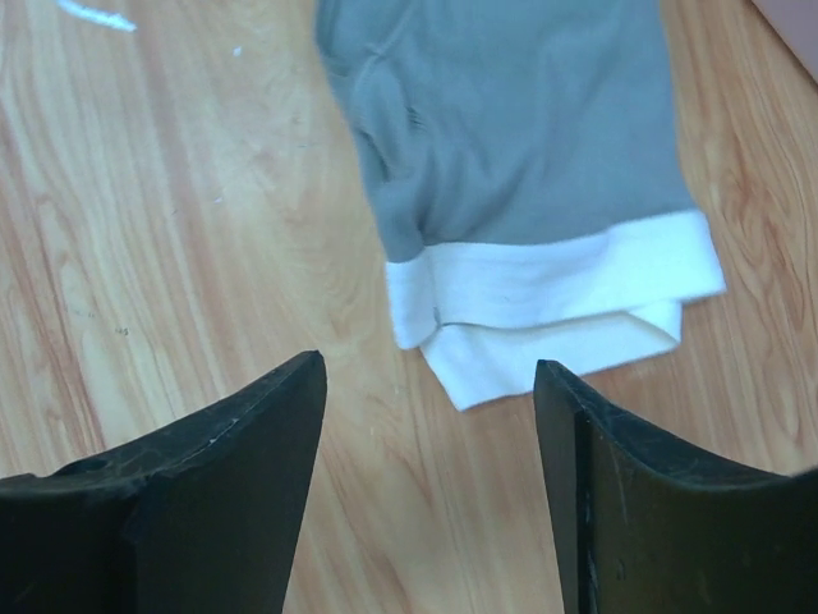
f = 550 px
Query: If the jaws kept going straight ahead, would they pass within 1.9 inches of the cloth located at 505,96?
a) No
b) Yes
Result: b
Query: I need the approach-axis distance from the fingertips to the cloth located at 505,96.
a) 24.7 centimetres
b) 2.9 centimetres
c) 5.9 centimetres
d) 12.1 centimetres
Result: d
